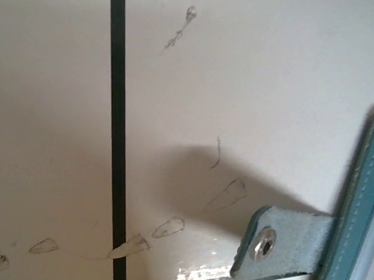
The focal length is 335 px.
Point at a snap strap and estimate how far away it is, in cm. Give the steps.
Pixel: (284, 240)
Opposite edges: (277, 275), (287, 210)
Apparent span = sqrt((287 - 277)**2 + (275 - 210)**2) = 66 px
True span ~ 2.3 cm
Depth = focal length * true span / apparent span = 335 * 2.3 / 66 = 11.7 cm
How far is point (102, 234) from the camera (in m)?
0.096
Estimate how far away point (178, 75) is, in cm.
9.4
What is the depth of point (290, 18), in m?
0.102
